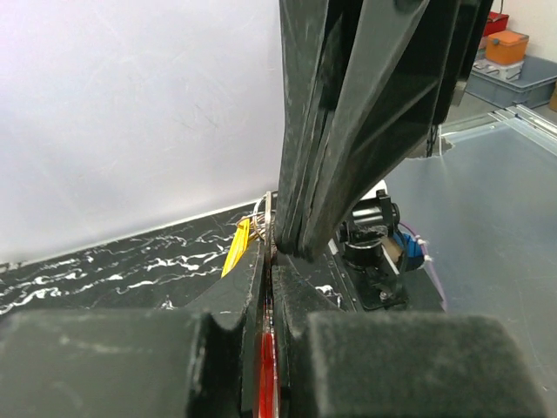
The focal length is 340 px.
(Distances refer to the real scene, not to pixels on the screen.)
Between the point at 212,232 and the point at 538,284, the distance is 0.56 m.
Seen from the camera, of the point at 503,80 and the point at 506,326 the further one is the point at 503,80.
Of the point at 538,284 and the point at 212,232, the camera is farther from the point at 212,232.
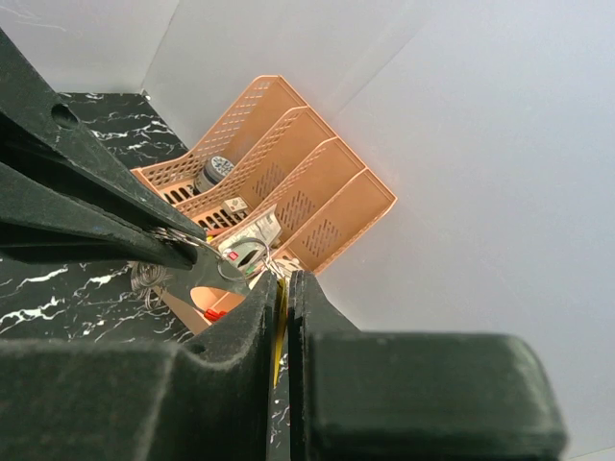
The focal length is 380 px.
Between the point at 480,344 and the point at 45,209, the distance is 0.15 m.
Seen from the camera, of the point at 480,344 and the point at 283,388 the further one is the point at 283,388.
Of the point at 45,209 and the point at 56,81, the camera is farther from the point at 56,81.
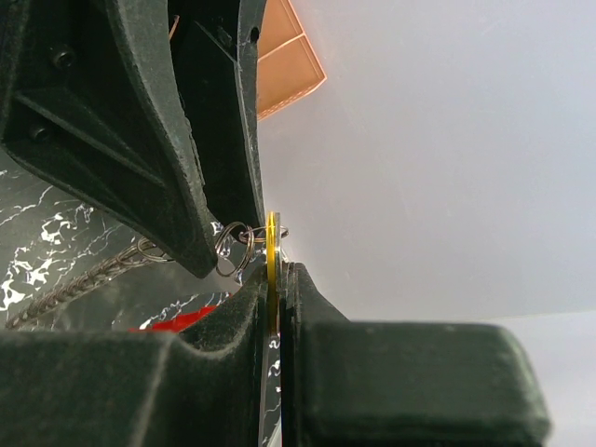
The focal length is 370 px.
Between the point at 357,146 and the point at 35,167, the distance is 0.63 m.
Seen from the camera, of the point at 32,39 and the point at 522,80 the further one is the point at 522,80.
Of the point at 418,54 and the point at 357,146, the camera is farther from the point at 357,146.
